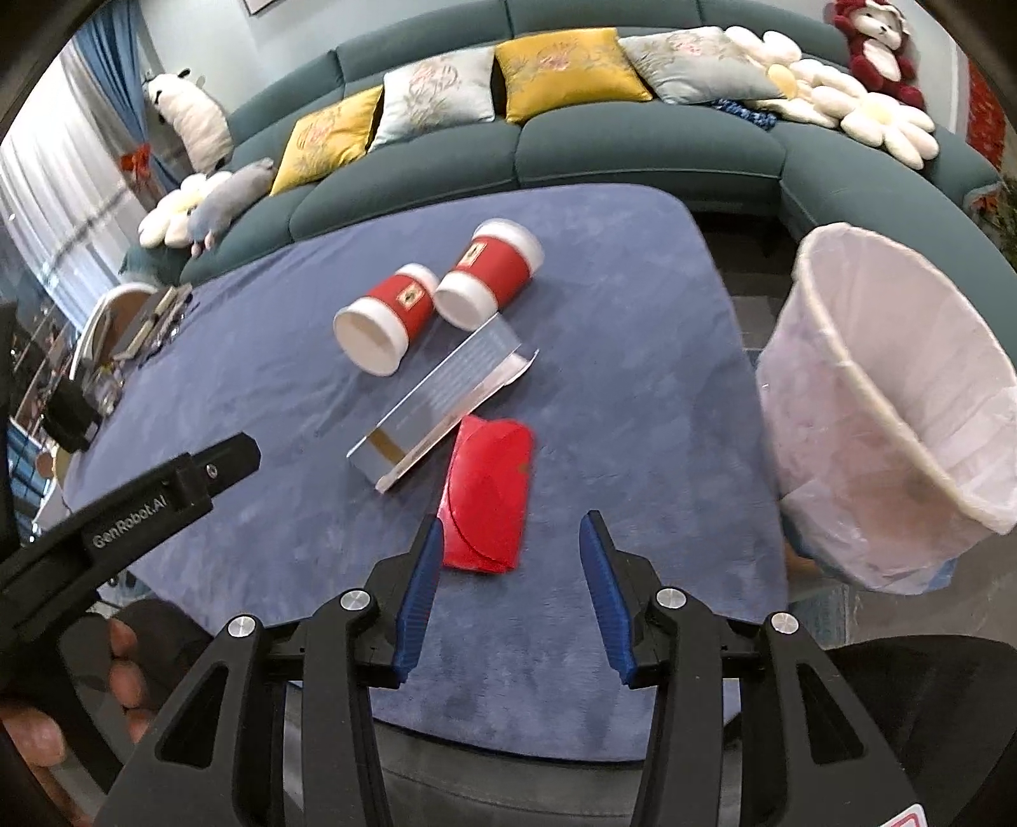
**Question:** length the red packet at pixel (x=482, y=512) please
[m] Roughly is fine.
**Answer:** 0.09 m

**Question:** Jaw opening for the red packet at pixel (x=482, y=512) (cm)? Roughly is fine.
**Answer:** 5 cm

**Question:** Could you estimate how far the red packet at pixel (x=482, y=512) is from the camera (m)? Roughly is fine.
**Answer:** 0.22 m

